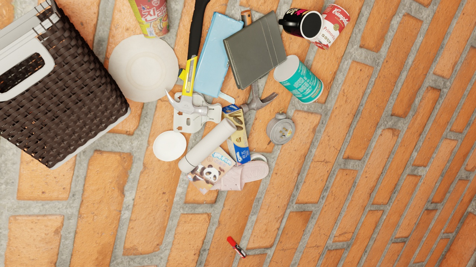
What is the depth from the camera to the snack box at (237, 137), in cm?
113.4
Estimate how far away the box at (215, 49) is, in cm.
99.6
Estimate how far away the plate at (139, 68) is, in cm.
92.8
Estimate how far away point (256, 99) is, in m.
1.05
